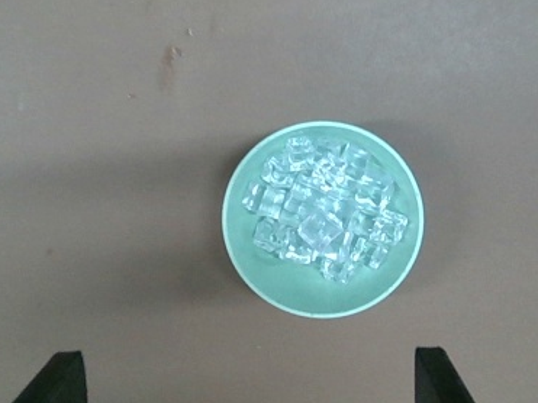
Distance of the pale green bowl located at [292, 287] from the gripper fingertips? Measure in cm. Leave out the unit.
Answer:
24.1
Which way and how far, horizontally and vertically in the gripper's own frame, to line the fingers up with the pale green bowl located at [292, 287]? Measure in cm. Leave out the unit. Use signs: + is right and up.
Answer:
[1.6, -6.2]
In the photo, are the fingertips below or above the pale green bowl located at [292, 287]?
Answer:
below
